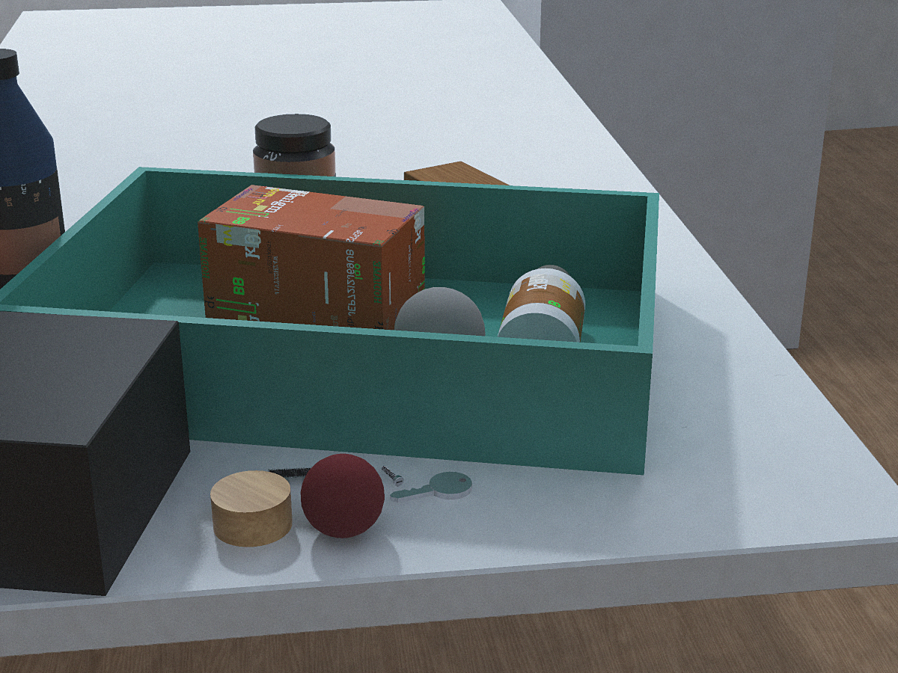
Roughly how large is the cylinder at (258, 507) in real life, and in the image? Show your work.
Actual size ≈ 4.0 cm
Opposite edges: (211, 512), (291, 505)
Apparent size = √((291 - 211)² + (512 - 505)²) = 80 px
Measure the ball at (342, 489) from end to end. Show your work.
Actual size ≈ 4.2 cm
Opposite edges: (342, 454), (342, 538)
Apparent size = 538 - 454 = 84 px
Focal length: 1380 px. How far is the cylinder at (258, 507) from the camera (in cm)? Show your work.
Depth = focal length · actual size / apparent size = 1380 · 4.0 / 80 = 69.0 cm
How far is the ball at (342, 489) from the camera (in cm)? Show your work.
Depth = focal length · actual size / apparent size = 1380 · 4.2 / 84 = 69.0 cm
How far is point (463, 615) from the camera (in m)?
0.69
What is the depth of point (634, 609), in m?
1.77
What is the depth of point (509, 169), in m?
1.25
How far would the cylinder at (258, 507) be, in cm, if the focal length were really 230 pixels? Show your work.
Depth = focal length · actual size / apparent size = 230 · 4.0 / 80 = 11.5 cm
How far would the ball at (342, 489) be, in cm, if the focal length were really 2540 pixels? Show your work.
Depth = focal length · actual size / apparent size = 2540 · 4.2 / 84 = 127.0 cm
